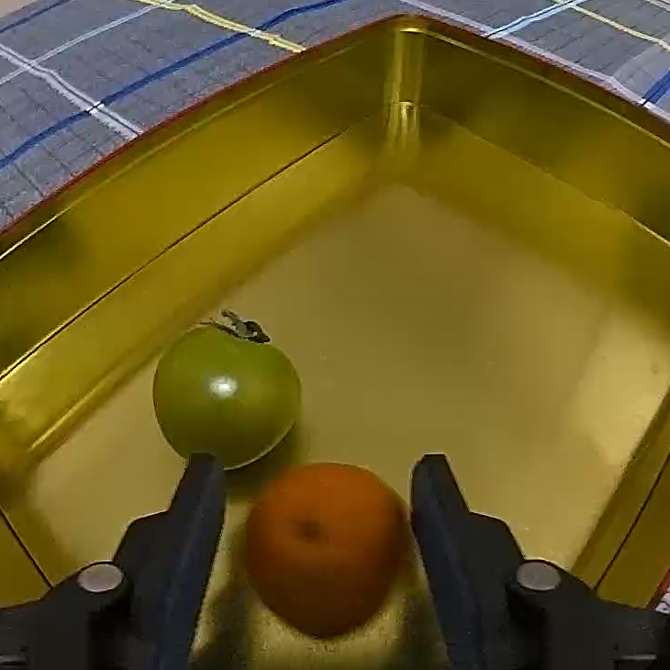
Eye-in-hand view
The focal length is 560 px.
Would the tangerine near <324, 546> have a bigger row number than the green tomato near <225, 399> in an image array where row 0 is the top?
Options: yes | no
yes
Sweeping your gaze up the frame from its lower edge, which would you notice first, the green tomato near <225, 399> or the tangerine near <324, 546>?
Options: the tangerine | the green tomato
the tangerine
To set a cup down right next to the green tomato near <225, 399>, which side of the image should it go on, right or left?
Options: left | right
left
